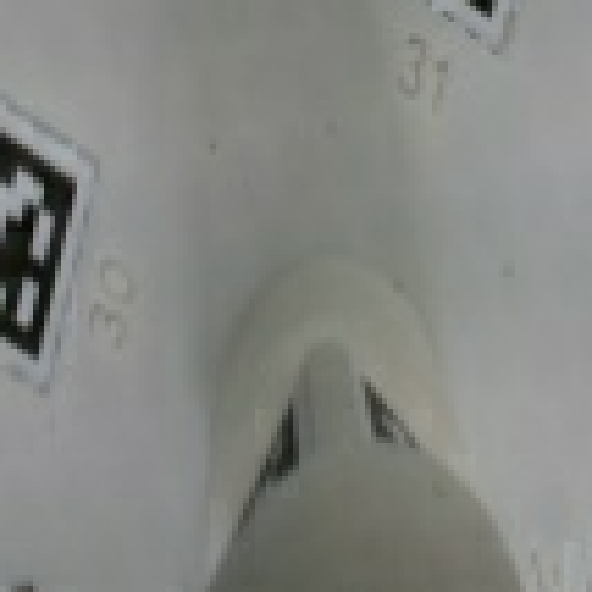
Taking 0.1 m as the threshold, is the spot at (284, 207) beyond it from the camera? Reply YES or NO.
YES
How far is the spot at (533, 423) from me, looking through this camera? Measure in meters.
~0.161 m
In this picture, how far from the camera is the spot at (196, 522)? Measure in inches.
~6.4 in
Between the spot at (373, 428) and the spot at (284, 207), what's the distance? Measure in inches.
~2.1 in
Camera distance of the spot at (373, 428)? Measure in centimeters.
~10.6 cm
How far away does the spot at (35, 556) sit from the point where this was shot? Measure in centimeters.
~16.2 cm
